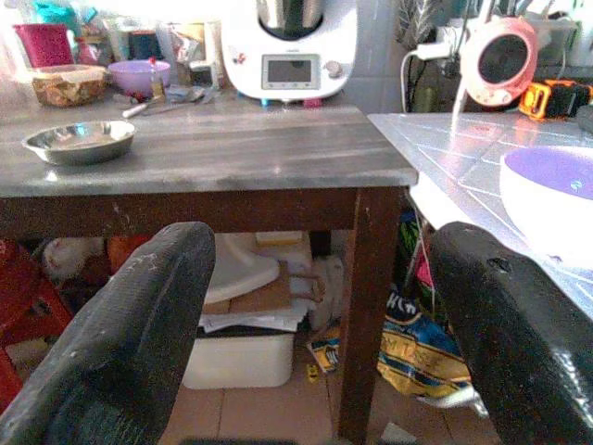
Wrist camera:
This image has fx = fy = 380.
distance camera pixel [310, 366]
Approx. 106.5 centimetres.

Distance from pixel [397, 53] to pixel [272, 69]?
Approx. 43.4 centimetres.

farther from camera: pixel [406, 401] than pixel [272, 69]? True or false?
True.

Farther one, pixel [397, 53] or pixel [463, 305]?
Pixel [397, 53].

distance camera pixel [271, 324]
Approx. 89.0 centimetres.

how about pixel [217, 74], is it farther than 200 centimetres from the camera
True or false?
False.

